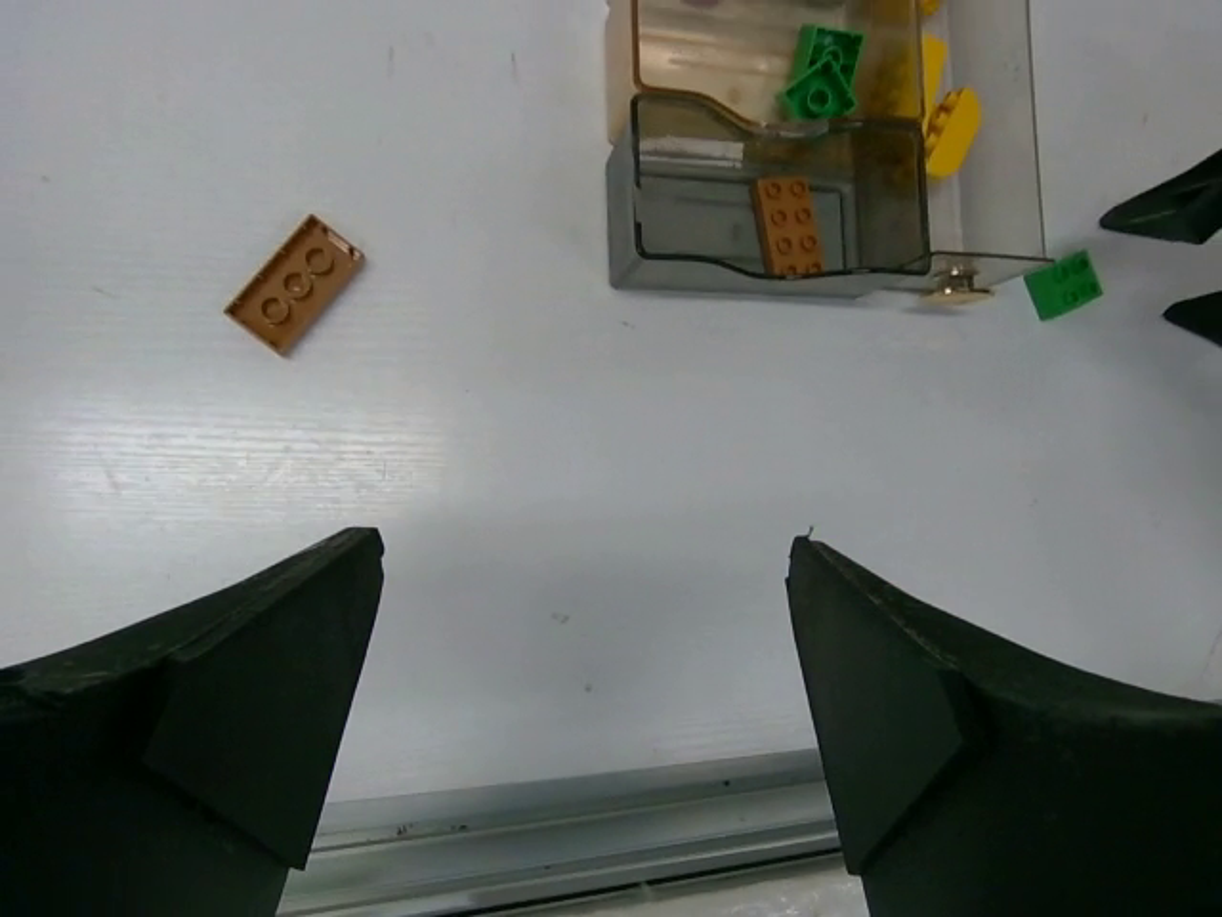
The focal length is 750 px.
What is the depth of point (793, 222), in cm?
42.4
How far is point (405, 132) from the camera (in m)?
0.384
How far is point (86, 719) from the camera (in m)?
0.067
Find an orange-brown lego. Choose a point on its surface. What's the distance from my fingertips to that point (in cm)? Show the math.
Where the fingertips would meet: pixel (580, 549), depth ≈ 14.9 cm
Orange-brown lego: pixel (312, 268), depth ≈ 35.8 cm
Ahead = object depth − fingertip depth = 35.8 − 14.9 = 20.9 cm
Right of the fingertips ≈ -13.7 cm
Down from the fingertips ≈ -11.1 cm
Straight-line distance = √(ahead² + right² + down²) = √(20.9² + (-13.7)² + (-11.1)²) = 27.3 cm
